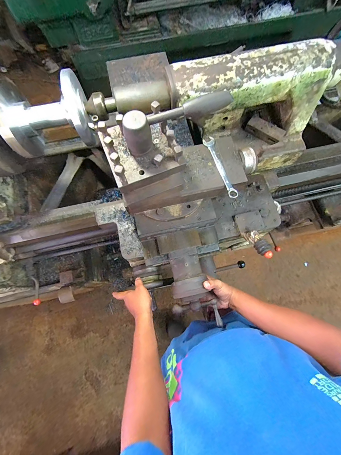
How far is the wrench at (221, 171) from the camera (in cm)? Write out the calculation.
Edge pixels: (206, 138), (236, 198)
Actual span across the line of sight: about 16.7 cm
Span in the image = sqrt((236 - 206)^2 + (198 - 138)^2) = 67 px
Focal length: about 200 px
Depth = focal length * actual span / span in the image = 200 * 16.7 / 67 = 49.9 cm
